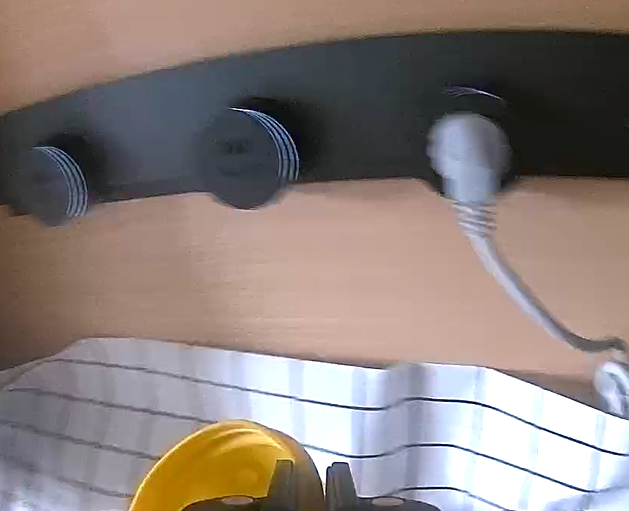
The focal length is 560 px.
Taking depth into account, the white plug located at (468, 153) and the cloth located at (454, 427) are 0.219m apart.
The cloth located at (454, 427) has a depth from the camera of 0.384m.
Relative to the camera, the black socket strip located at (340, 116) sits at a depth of 0.303m.
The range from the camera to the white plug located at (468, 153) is 0.246m.
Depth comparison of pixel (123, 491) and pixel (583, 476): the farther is pixel (123, 491).
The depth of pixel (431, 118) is 0.287m.
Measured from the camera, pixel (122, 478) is 0.432m away.
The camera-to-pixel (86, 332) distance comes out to 0.451m.
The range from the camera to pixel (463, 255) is 0.335m.
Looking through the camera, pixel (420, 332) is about 0.366m away.
